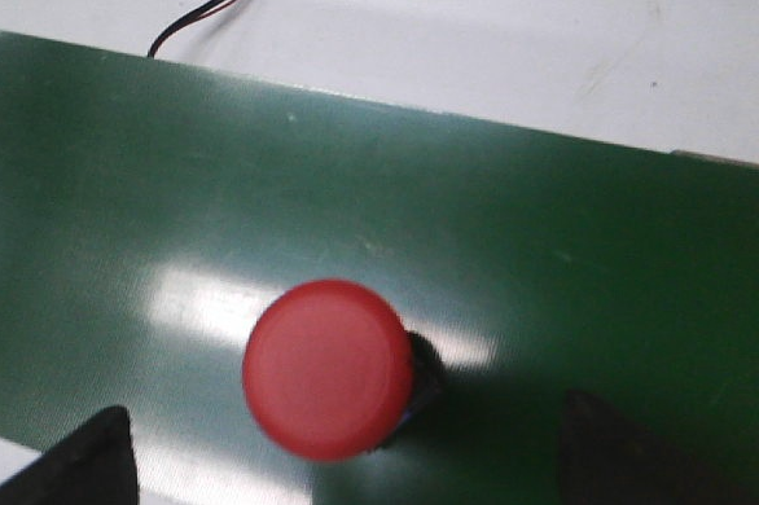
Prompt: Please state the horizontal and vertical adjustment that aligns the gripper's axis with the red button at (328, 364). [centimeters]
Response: I'd say 0.5 cm left and 1.8 cm up.

